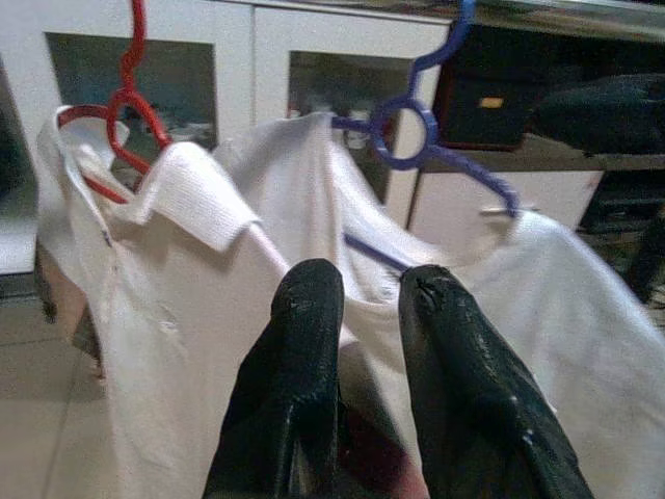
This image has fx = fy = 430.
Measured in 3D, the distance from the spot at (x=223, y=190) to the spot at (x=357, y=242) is thirteen centimetres.
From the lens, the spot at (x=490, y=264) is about twenty-five centimetres away.
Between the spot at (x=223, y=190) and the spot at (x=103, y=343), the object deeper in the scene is the spot at (x=103, y=343).
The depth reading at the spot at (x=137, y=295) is twenty-four centimetres.
